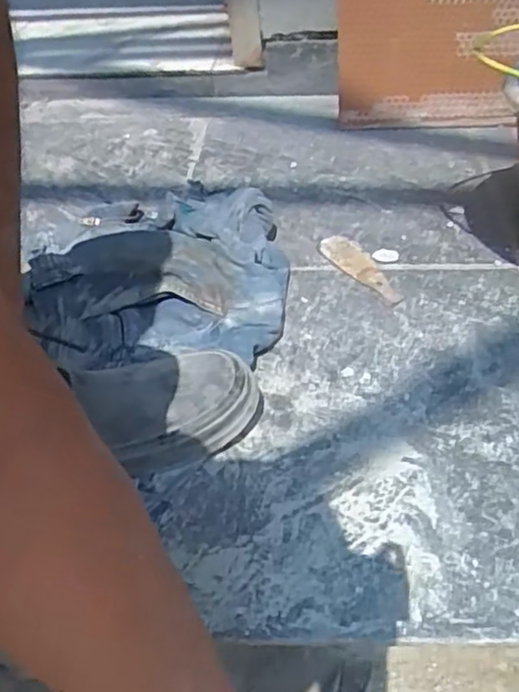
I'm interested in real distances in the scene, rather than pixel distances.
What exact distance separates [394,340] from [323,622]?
0.27 meters

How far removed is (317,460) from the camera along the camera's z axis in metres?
0.52

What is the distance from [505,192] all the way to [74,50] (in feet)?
2.56

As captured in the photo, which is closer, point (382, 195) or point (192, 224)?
point (192, 224)

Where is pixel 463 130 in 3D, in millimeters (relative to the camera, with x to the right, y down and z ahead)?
(297, -314, 906)

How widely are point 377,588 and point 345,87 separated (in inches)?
31.98

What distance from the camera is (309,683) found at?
493 millimetres

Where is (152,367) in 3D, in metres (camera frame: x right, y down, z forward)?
(-0.088, 0.018, 0.543)

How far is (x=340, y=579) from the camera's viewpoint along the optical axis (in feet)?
1.46

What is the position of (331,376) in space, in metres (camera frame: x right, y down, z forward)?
(0.066, 0.028, 0.585)

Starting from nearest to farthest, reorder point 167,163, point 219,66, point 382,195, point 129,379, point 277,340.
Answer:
1. point 129,379
2. point 277,340
3. point 382,195
4. point 167,163
5. point 219,66

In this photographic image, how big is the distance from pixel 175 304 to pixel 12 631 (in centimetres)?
38.3

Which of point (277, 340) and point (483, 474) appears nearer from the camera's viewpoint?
point (483, 474)

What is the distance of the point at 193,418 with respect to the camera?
49.7 cm

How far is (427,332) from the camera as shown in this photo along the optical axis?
24.15 inches

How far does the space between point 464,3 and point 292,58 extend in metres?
0.28

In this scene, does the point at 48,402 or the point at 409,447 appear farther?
the point at 409,447

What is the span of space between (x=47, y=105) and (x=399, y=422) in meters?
0.85

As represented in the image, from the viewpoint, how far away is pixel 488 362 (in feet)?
1.91

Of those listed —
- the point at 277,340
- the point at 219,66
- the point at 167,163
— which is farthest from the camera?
the point at 219,66

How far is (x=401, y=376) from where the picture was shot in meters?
0.58

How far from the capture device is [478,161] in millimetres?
836

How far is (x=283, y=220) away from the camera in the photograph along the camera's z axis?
0.77 metres
